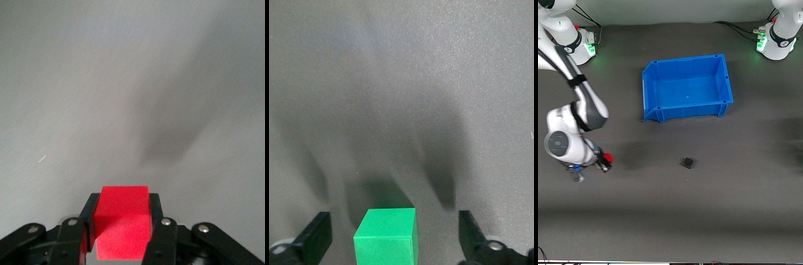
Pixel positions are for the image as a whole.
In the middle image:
How far is the green cube at <386, 242> from the end effector fingertips? Reply in plain English.

Close to 4.1 cm.

